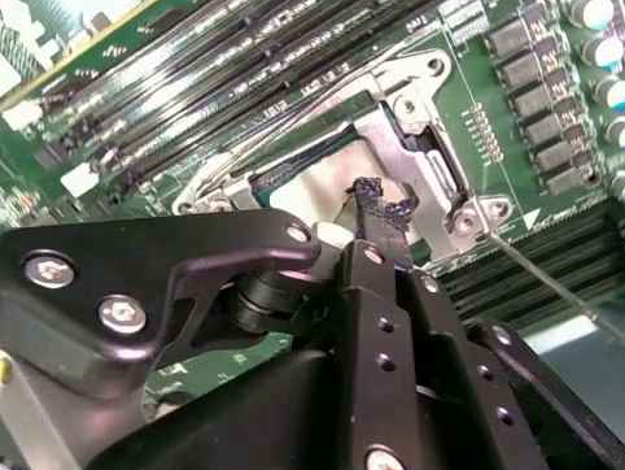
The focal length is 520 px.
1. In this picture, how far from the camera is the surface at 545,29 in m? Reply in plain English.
Judging by eye, the surface at 545,29 is 0.15 m from the camera.
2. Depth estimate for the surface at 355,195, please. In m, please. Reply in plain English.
The surface at 355,195 is at a depth of 0.15 m.
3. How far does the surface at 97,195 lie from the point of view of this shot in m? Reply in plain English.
Along the camera's viewing axis, the surface at 97,195 is 0.16 m out.
